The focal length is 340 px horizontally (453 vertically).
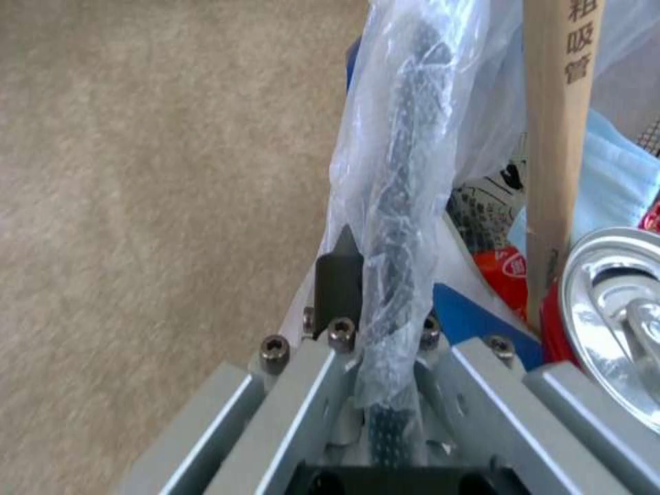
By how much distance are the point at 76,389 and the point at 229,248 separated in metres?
0.199

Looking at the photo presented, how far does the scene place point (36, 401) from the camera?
0.349m

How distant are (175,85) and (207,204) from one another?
5.83 inches

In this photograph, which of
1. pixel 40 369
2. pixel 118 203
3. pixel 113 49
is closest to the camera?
pixel 40 369

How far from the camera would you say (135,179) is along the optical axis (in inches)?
17.00

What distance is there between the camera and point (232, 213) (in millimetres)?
449

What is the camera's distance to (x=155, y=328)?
39.3 cm

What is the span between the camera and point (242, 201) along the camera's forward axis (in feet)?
1.498

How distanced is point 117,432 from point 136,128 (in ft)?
0.938

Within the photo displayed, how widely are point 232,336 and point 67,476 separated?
190mm

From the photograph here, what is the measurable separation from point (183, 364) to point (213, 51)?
34.5cm

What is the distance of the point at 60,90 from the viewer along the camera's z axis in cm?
43.9

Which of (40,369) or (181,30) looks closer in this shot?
(40,369)

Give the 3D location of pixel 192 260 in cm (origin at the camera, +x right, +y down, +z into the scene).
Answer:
(-17.2, 0.9, 42.1)

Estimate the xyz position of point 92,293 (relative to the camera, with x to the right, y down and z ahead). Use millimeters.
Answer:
(-274, 37, 386)

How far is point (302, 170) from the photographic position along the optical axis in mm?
488

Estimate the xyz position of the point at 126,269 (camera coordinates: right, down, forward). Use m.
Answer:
(-0.242, 0.018, 0.401)

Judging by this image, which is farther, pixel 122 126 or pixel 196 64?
pixel 196 64

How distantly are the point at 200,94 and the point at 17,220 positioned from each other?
246mm

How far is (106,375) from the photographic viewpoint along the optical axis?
0.369 meters

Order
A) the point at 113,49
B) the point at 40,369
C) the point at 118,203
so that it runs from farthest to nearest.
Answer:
the point at 113,49 → the point at 118,203 → the point at 40,369

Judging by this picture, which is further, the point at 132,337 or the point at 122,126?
the point at 122,126

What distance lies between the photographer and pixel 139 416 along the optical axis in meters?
0.367
